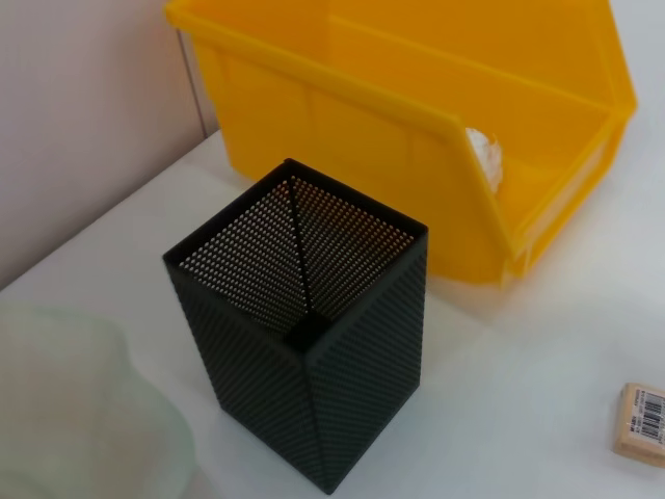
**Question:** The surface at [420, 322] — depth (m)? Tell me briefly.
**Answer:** Depth: 0.273 m.

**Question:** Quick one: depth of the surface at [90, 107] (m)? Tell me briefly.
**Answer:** Looks like 0.384 m.

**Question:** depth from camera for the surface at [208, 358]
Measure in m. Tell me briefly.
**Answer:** Close to 0.272 m.

